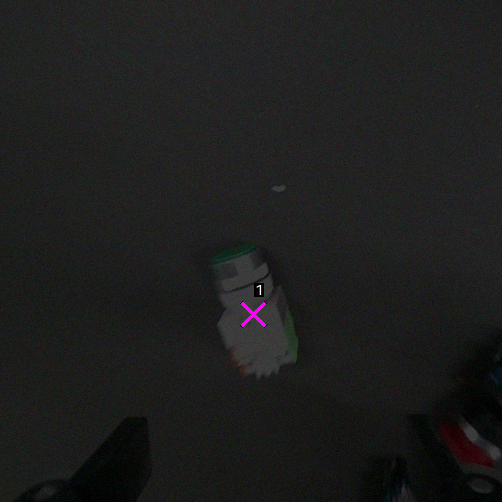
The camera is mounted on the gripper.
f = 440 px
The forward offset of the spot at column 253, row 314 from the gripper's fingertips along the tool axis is 52 millimeters.
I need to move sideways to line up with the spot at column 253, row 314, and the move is 16 millimeters left.
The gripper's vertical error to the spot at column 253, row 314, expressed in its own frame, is 40 millimeters up.
